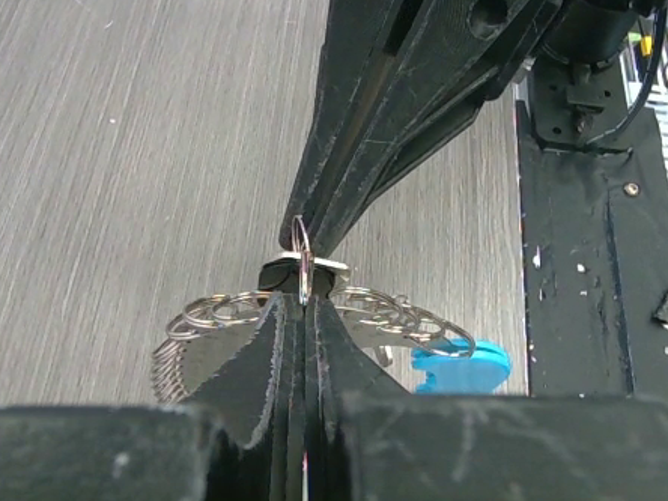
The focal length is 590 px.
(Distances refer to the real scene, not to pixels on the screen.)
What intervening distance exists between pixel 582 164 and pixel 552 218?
52 millimetres

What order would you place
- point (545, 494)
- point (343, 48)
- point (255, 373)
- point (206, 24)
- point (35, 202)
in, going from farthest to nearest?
point (206, 24) → point (35, 202) → point (343, 48) → point (255, 373) → point (545, 494)

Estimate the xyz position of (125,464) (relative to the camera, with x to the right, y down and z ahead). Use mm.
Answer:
(-11, 12, 32)

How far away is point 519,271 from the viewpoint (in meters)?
0.381

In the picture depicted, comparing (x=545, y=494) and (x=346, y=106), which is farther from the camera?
(x=346, y=106)

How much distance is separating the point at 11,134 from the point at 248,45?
184 millimetres

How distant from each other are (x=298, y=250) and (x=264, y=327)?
44 mm

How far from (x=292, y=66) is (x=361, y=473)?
1.437 ft

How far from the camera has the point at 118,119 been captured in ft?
1.352

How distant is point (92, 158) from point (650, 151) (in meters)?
0.393

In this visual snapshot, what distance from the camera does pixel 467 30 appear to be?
131 mm

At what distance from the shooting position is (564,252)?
388 millimetres

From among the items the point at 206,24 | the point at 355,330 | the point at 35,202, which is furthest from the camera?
the point at 206,24

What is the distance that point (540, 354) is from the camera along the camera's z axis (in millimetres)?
357

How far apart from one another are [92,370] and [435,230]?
22.7 cm

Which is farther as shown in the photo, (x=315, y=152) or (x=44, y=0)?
(x=44, y=0)

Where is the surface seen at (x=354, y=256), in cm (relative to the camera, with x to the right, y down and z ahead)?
(1.3, 0.4, 37.7)

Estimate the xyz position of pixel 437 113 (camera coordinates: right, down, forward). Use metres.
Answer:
(0.026, -0.034, 0.149)

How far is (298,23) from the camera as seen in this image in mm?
463

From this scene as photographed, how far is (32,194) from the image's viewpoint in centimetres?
38.2

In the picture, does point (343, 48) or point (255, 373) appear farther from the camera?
point (343, 48)

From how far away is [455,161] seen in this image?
0.414 m

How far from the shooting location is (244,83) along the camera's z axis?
0.433 m
